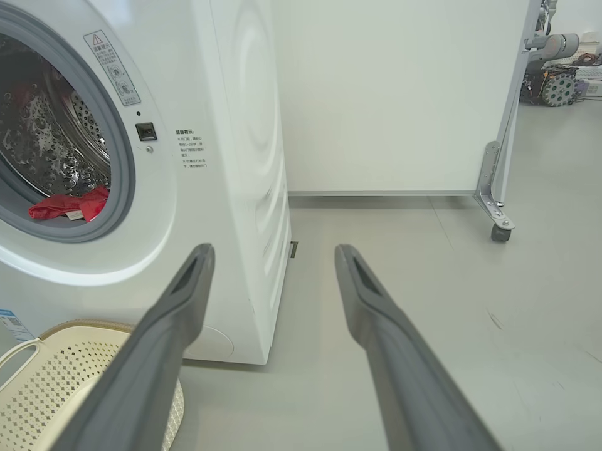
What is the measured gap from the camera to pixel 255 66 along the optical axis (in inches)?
19.23

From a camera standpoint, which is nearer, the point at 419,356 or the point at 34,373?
the point at 419,356

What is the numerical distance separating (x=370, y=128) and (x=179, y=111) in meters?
0.68

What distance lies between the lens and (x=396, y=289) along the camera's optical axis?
73.8cm

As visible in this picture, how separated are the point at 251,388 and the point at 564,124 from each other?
81.11 inches

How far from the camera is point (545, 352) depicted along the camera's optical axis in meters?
0.58

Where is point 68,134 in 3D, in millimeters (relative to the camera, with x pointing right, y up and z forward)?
(-558, 222, 673)

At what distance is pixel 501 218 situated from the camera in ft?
2.89

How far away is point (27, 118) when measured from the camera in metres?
0.58

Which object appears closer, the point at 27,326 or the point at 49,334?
the point at 49,334

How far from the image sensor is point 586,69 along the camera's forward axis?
2261mm

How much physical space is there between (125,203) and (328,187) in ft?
2.27

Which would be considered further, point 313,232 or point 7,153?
point 313,232

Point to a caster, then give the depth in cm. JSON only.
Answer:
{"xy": [500, 232], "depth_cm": 85.8}

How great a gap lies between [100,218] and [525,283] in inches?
34.23

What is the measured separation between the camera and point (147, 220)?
402mm

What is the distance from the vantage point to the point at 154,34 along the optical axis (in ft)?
0.93

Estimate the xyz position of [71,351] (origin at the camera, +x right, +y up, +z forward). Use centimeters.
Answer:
(-42.1, -23.0, 48.8)
